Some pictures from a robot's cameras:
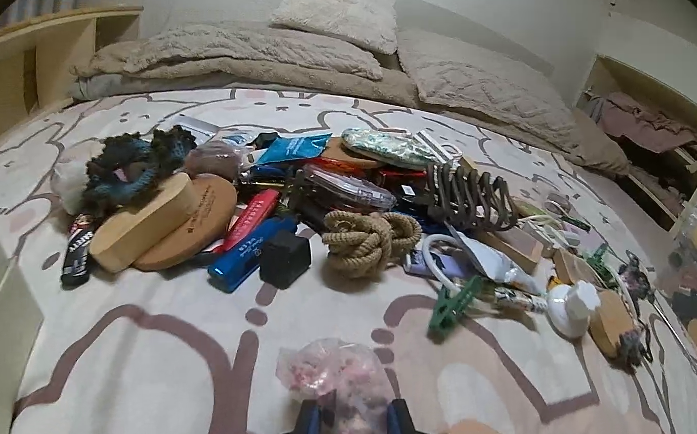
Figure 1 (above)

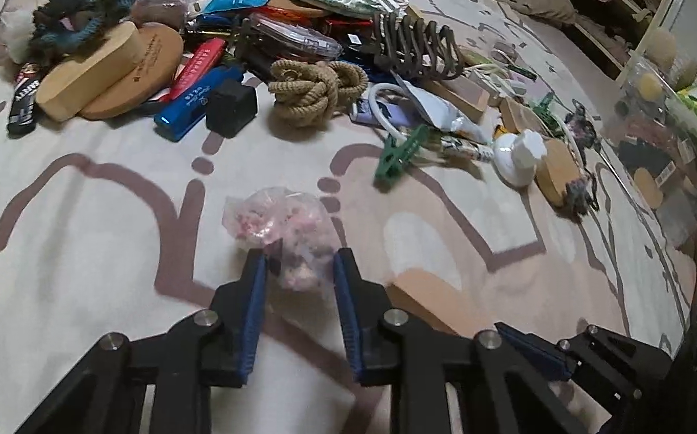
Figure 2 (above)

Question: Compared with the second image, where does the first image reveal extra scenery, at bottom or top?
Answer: top

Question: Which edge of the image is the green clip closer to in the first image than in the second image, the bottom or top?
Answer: bottom

